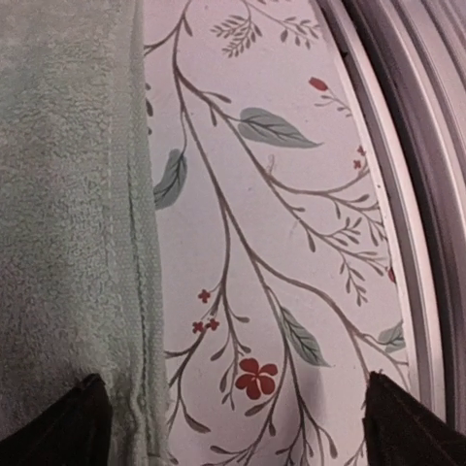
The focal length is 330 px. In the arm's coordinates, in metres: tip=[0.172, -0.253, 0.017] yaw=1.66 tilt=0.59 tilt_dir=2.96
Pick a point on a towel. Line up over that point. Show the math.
Towel: pixel (46, 274)
Where the gripper would land: (229, 379)
Offset right in the image ≈ -0.062 m
Offset up in the image ≈ 0.037 m
Image right, in the arm's axes = (cos(yaw), sin(yaw)) = (cos(1.66), sin(1.66)) = (-0.089, 0.996)
Image up, in the arm's axes = (-sin(yaw), cos(yaw)) = (-0.996, -0.089)
Move = offset right × image right + offset up × image up = -0.062 × (-0.089, 0.996) + 0.037 × (-0.996, -0.089) = (-0.031, -0.065) m
New position = tip + move = (0.172, -0.253) + (-0.031, -0.065) = (0.141, -0.318) m
Length of the move = √((-0.031)² + (-0.065)²) = 0.072 m
Lined up to begin with (within 0.02 m)? 0.072 ≥ 0.02, so no
